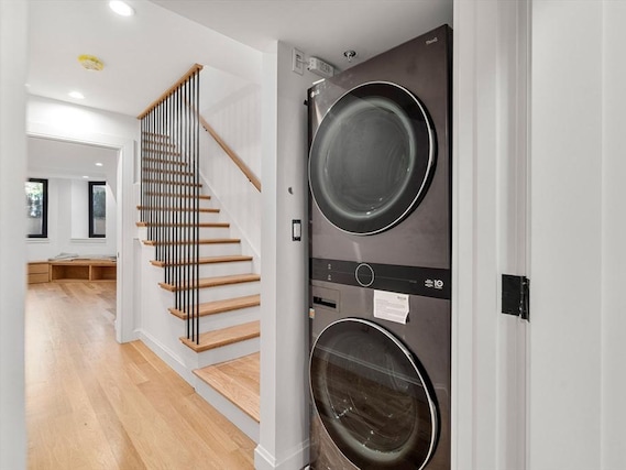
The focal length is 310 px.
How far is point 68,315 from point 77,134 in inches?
101

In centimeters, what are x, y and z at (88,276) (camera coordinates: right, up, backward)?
(-494, -92, -683)

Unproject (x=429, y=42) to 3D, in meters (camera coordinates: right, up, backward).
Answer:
(0.38, 0.63, -1.02)

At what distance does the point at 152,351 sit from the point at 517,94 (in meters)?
3.30

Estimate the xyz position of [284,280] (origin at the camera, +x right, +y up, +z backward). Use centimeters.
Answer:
(-14, -21, -147)

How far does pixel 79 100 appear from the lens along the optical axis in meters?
2.75

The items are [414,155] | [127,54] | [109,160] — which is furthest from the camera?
[109,160]

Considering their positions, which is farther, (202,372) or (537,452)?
(202,372)

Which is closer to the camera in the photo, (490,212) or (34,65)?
(490,212)

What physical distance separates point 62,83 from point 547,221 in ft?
10.4

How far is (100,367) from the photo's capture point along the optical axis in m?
2.59

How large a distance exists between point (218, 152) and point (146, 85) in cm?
112

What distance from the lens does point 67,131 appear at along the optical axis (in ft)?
9.19

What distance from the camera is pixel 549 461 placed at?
0.64 m

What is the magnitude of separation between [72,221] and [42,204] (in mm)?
649

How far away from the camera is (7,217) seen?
379mm

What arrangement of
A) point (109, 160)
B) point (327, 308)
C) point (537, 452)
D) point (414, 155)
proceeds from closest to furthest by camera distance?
point (537, 452)
point (414, 155)
point (327, 308)
point (109, 160)

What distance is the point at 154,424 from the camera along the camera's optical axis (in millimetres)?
1852

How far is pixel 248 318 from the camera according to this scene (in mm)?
2610

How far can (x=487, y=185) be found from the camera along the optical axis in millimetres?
748

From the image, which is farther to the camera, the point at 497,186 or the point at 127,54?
the point at 127,54

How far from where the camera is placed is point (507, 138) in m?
0.72

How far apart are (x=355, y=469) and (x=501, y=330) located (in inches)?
37.0
